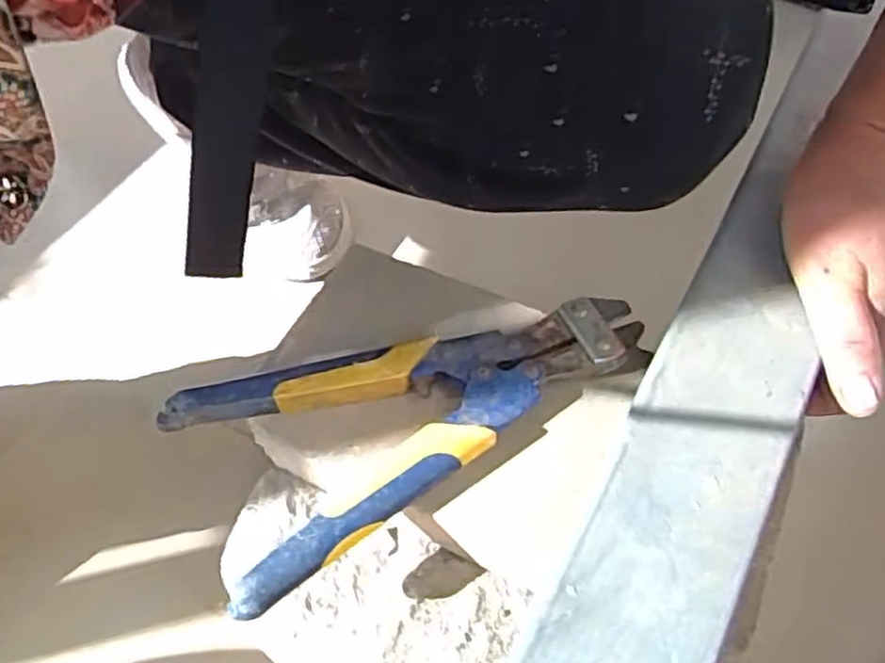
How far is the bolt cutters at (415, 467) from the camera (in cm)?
32.3
